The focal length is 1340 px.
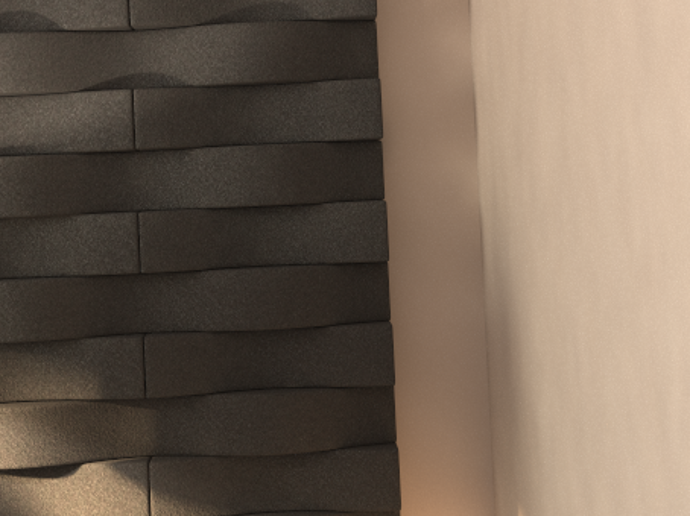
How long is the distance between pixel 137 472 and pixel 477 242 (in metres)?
0.67

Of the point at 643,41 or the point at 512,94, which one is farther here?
the point at 512,94

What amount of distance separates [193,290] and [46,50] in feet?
1.49

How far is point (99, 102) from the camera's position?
214 cm

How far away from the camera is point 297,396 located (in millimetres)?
2169

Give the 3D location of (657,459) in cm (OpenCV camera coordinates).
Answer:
(25, 16, 108)

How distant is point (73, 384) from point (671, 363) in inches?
53.3

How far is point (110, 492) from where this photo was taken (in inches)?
85.7

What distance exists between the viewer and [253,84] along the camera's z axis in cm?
217

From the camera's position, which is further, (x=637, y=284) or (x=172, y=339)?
(x=172, y=339)

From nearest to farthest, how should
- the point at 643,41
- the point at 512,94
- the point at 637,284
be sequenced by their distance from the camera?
the point at 643,41 → the point at 637,284 → the point at 512,94

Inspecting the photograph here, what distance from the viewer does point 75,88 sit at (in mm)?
2152

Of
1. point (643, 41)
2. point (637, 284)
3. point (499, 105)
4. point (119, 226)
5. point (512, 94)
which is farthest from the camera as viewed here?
point (119, 226)

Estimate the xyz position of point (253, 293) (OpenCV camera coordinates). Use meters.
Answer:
(-0.15, 0.06, 2.15)

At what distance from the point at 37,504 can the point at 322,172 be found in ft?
2.32

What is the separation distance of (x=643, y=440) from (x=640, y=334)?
89mm

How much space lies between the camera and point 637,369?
113 centimetres

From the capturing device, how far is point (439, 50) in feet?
7.34

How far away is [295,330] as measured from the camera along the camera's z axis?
2.20m

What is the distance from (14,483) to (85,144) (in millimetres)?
559

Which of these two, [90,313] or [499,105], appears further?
[90,313]

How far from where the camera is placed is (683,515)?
1010 mm

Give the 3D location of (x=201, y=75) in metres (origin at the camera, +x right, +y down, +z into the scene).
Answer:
(-0.23, -0.30, 2.15)
